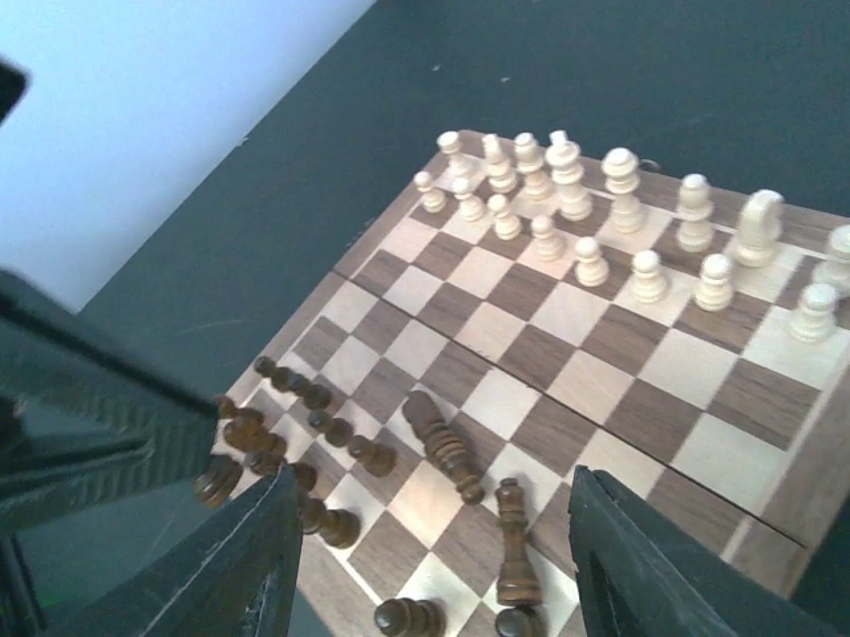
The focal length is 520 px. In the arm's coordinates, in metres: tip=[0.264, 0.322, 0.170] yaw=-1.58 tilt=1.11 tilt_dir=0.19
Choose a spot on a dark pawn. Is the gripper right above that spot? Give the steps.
Dark pawn: at (376, 457)
Going straight down, the gripper lands at: (566, 599)
Offset right in the picture ~ -0.079 m
Offset up in the picture ~ 0.063 m
Picture right, in the arm's axes = (cos(yaw), sin(yaw)) = (cos(-1.58), sin(-1.58)) = (-0.009, -1.000)
Picture up, in the arm's axes = (-sin(yaw), cos(yaw)) = (1.000, -0.009)
Move = offset right * picture right + offset up * picture up = -0.079 * (-0.009, -1.000) + 0.063 * (1.000, -0.009) = (0.064, 0.078) m
New position = tip + move = (0.264, 0.322) + (0.064, 0.078) = (0.328, 0.400) m
Distance to move = sqrt(0.064**2 + 0.078**2) = 0.101 m
Lined up (within 0.02 m)? 0.101 >= 0.02, so no
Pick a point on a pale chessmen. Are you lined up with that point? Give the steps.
Pale chessmen: at (695, 206)
Going straight down, the gripper lands at: (566, 599)
Offset right in the picture ~ 0.086 m
Offset up in the picture ~ 0.151 m
Picture right, in the arm's axes = (cos(yaw), sin(yaw)) = (cos(-1.58), sin(-1.58)) = (-0.009, -1.000)
Picture up, in the arm's axes = (-sin(yaw), cos(yaw)) = (1.000, -0.009)
Move = offset right * picture right + offset up * picture up = 0.086 * (-0.009, -1.000) + 0.151 * (1.000, -0.009) = (0.150, -0.087) m
New position = tip + move = (0.264, 0.322) + (0.150, -0.087) = (0.414, 0.235) m
Distance to move = sqrt(0.150**2 + (-0.087)**2) = 0.173 m
Lined up (within 0.02 m)? 0.173 >= 0.02, so no
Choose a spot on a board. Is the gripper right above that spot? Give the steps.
Board: at (712, 414)
Going straight down, the gripper lands at: (566, 599)
Offset right in the picture ~ 0.069 m
Offset up in the picture ~ 0.065 m
Picture right, in the arm's axes = (cos(yaw), sin(yaw)) = (cos(-1.58), sin(-1.58)) = (-0.009, -1.000)
Picture up, in the arm's axes = (-sin(yaw), cos(yaw)) = (1.000, -0.009)
Move = offset right * picture right + offset up * picture up = 0.069 * (-0.009, -1.000) + 0.065 * (1.000, -0.009) = (0.064, -0.070) m
New position = tip + move = (0.264, 0.322) + (0.064, -0.070) = (0.328, 0.252) m
Distance to move = sqrt(0.064**2 + (-0.070)**2) = 0.095 m
Lined up (within 0.02 m)? 0.095 >= 0.02, so no
